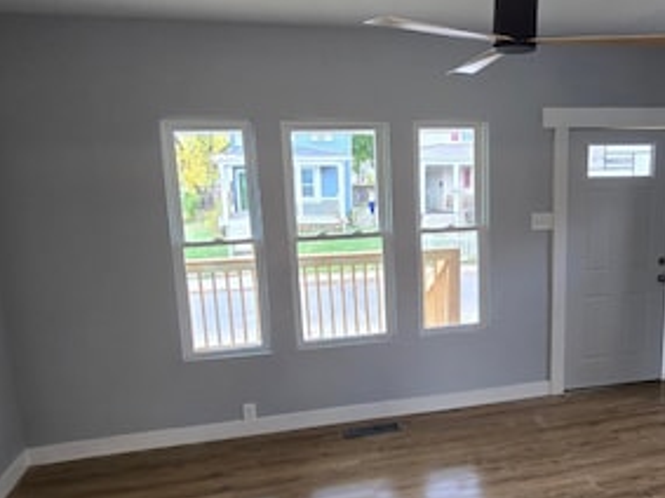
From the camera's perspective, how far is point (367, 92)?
13.2 ft

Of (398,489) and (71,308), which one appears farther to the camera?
(71,308)

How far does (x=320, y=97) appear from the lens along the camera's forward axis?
3.98 m

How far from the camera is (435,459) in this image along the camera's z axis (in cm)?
360

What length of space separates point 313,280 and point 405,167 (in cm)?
96

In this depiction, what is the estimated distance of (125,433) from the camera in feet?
13.2

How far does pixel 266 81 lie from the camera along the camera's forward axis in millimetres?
3925

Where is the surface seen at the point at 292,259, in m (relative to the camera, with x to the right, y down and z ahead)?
(-0.23, 0.08, 4.04)

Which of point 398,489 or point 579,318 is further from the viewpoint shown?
point 579,318

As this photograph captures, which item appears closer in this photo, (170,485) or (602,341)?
(170,485)

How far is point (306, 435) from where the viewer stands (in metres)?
4.08

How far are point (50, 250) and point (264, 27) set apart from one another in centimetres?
181

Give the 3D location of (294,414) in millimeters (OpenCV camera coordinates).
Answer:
(-235, 1129, 4182)

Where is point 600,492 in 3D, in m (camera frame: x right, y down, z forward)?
(1.44, 1.31, 3.08)

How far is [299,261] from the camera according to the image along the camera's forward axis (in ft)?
13.4

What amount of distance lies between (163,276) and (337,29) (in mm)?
1853

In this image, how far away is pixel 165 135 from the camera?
3.90 meters

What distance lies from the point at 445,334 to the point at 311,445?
120 centimetres

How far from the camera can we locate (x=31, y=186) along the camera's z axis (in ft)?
12.5

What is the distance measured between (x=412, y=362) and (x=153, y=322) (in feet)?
5.62

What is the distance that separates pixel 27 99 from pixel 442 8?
7.70 ft
